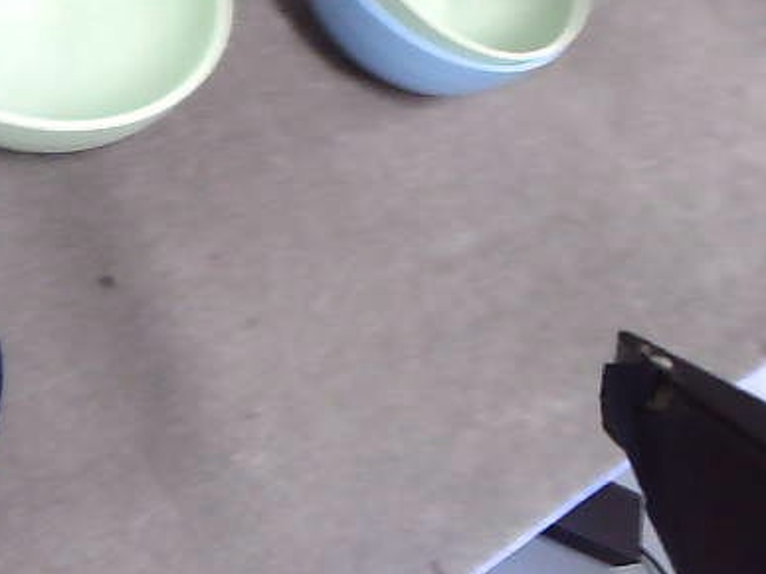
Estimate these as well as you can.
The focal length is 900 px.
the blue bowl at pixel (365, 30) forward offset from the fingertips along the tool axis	26 cm.
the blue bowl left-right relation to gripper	Right.
